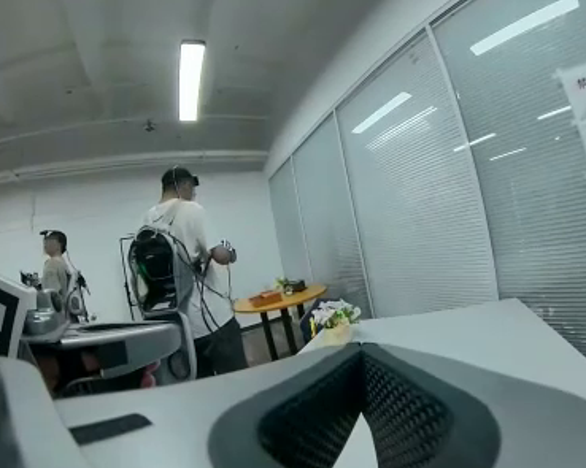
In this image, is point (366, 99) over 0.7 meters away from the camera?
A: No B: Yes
B
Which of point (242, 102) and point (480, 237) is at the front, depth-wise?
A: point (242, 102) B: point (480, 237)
B
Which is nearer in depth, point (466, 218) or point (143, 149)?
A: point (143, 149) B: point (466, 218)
B
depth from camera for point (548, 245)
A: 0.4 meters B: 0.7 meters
B
